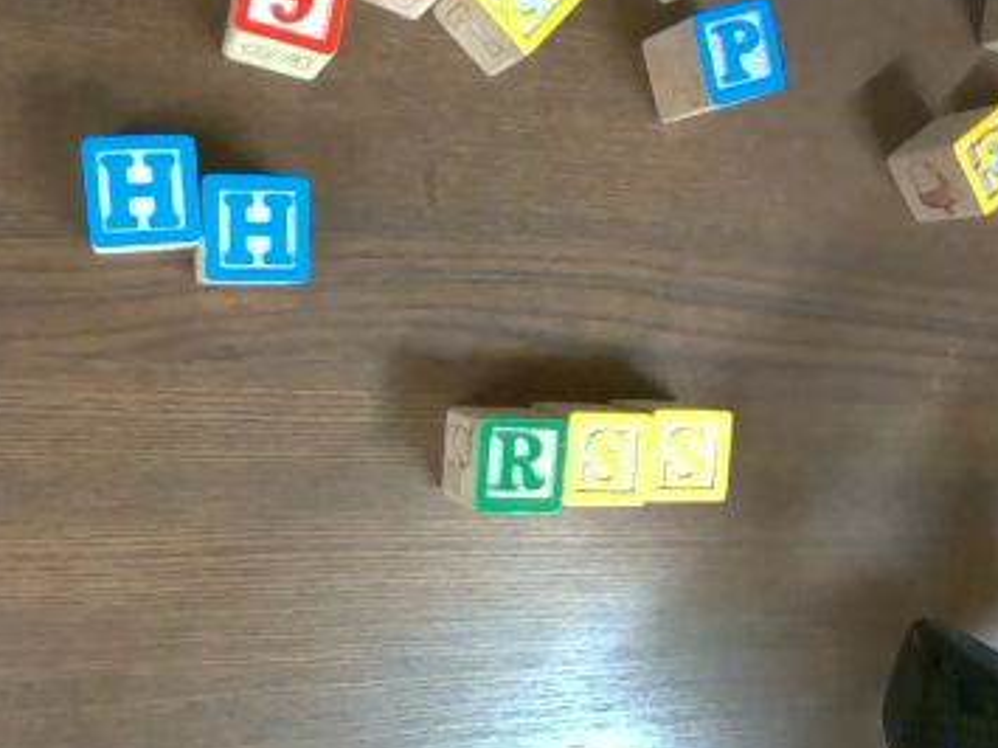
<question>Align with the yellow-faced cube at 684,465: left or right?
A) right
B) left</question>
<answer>A</answer>
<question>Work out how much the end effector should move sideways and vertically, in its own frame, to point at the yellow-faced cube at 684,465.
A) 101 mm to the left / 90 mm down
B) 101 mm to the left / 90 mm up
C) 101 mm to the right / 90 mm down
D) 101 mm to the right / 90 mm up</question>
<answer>C</answer>
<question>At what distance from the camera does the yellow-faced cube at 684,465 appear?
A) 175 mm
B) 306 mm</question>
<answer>B</answer>
